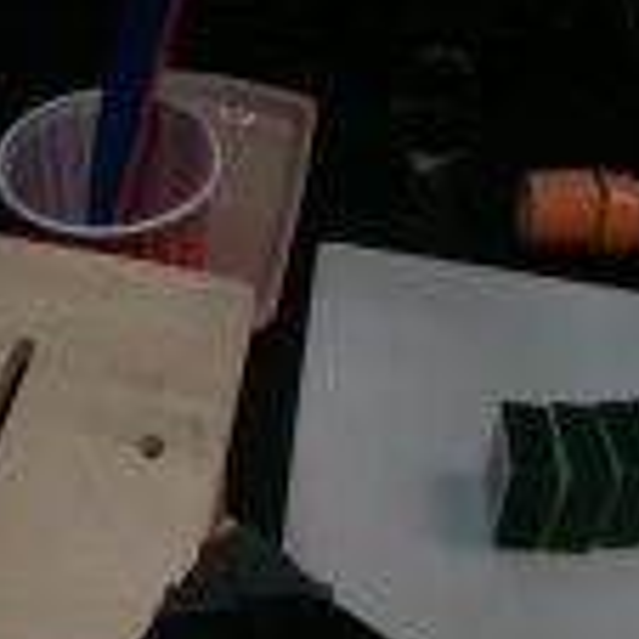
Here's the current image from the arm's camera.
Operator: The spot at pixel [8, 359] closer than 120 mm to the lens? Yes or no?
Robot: No.
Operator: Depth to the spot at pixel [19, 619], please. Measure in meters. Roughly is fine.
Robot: 0.22
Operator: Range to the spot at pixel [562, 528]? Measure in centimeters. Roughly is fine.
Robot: 40
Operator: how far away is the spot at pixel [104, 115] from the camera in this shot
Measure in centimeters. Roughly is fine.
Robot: 41
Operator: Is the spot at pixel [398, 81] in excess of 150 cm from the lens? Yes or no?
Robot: No.
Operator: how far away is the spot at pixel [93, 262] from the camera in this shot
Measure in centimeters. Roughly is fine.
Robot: 32
